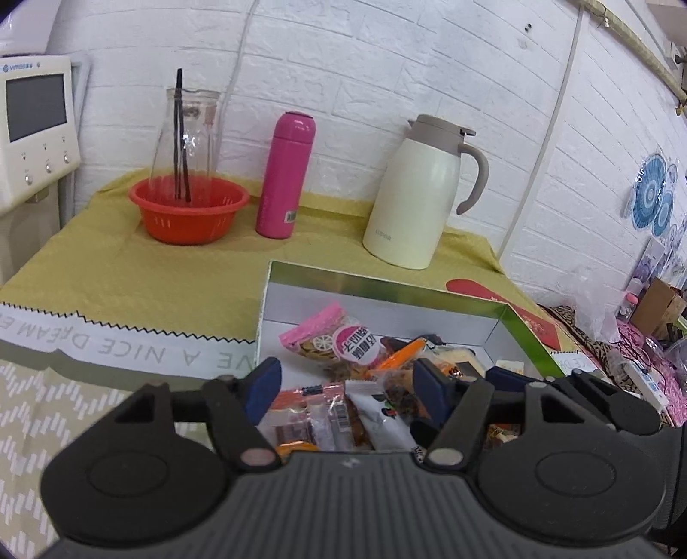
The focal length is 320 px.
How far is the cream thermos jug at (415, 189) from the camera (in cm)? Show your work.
True size ≈ 14.3 cm
Edges: (385, 174), (463, 213)
Size in the image = √((463 − 385)² + (213 − 174)²) = 87 px
Distance = focal length × true size / size in the image = 320 × 14.3 / 87 = 52.6 cm
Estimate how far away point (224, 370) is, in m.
0.240
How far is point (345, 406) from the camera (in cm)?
20.3
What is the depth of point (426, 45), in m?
0.448
